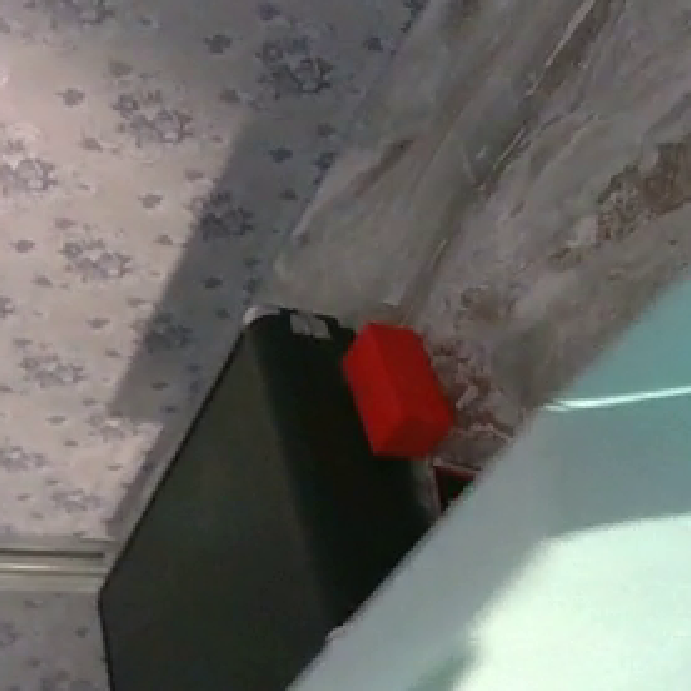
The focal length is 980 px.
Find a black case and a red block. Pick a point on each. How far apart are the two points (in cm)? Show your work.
Black case: pixel (269, 529), depth ≈ 46.4 cm
Red block: pixel (404, 406), depth ≈ 44.8 cm
Difference in the image plane ≈ 8.5 cm
Depth difference = 46.4 - 44.8 = 1.6 cm
Distance = √(difference in the image plane² + depth difference²) = √(8.5² + 1.6²) = 8.6 cm
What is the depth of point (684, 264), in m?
0.348
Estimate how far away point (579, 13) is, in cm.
40.5
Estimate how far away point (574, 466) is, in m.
0.172
